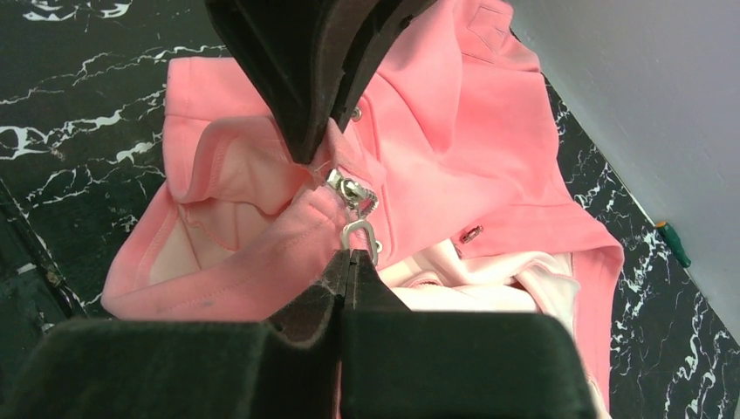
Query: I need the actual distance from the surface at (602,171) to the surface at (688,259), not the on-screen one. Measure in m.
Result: 0.221m
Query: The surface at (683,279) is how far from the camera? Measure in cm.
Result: 61.9cm
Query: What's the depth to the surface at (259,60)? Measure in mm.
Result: 163mm
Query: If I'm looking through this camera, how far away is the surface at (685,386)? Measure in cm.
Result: 52.4cm
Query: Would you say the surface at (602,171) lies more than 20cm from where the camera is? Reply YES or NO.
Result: YES
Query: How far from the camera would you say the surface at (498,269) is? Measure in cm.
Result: 39.3cm
